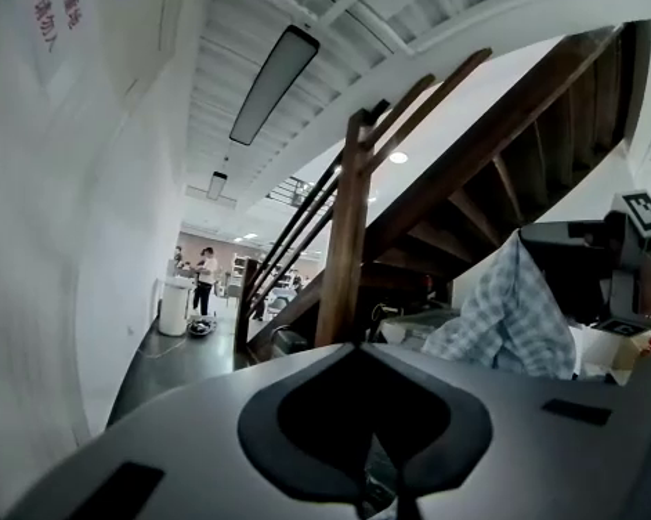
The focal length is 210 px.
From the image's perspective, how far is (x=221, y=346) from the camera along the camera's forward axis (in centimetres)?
274.6

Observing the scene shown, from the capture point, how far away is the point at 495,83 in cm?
59.5

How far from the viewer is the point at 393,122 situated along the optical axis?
41.96 inches

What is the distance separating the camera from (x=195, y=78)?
4.127ft

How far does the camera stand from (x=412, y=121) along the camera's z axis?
0.912 m

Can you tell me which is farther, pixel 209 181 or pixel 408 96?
pixel 209 181

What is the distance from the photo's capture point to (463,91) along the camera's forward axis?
2.410 feet

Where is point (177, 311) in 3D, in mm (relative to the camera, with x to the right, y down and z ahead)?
(-2100, 752, 2683)

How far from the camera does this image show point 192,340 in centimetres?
265.7

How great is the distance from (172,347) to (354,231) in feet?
8.744

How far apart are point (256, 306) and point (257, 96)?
206.5 centimetres

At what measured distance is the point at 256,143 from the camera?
2.202 metres

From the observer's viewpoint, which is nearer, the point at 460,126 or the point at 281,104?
the point at 460,126

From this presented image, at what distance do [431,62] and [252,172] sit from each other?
2.786 m

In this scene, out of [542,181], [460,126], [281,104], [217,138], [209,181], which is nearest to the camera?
[460,126]

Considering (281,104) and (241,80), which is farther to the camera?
(281,104)

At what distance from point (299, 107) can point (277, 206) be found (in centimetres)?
354.4

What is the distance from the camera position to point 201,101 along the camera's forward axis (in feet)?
5.081

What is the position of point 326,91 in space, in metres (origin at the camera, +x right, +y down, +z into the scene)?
(-0.023, -1.324, 1.366)

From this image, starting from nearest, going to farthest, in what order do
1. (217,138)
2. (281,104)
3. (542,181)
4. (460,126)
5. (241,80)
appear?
(460,126), (542,181), (241,80), (281,104), (217,138)

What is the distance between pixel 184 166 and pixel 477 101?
3523mm

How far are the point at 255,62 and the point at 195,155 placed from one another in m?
1.941

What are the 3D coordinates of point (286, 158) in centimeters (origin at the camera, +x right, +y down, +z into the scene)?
(-47.5, -118.1, 228.6)
